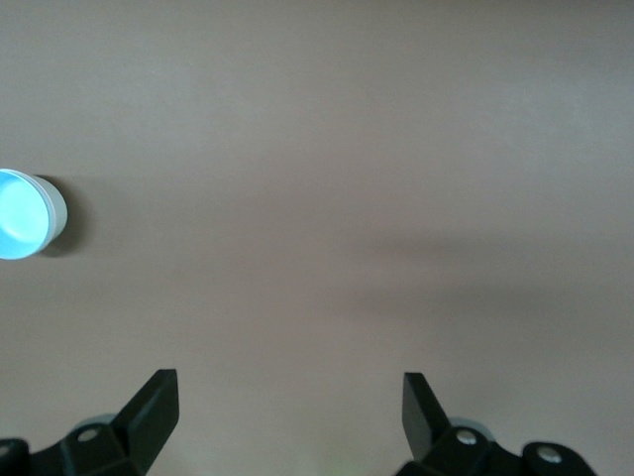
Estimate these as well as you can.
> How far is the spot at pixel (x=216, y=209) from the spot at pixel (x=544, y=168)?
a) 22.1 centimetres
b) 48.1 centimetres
b)
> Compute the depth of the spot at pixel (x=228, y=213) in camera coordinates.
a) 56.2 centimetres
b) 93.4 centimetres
a)
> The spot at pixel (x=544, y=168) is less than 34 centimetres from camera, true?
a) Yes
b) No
b)
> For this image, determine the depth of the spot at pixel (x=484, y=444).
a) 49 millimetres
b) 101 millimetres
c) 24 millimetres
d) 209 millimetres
b)
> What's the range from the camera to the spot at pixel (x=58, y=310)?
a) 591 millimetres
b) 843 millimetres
a)
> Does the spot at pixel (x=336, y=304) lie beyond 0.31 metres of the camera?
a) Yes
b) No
a)
